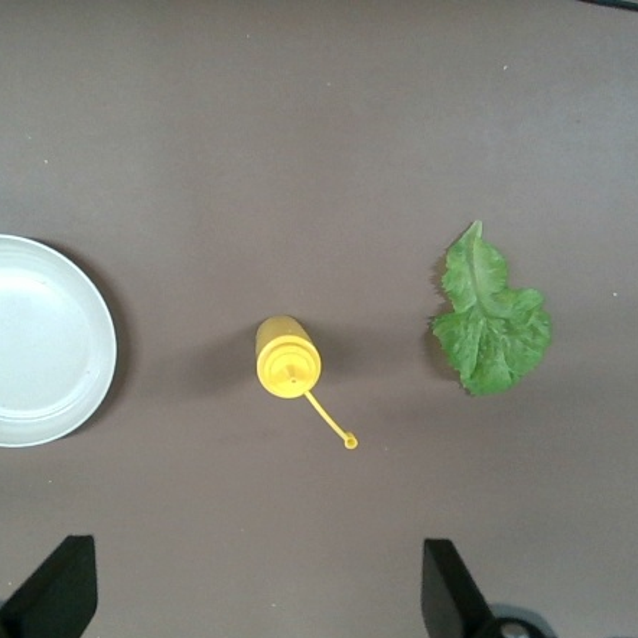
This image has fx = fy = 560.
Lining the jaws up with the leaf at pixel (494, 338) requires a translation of 20.7 centimeters to the right and 2.4 centimeters up.
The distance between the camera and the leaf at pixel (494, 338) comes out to 55.5 centimeters.
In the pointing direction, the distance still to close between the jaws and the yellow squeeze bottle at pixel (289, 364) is 24.3 centimeters.
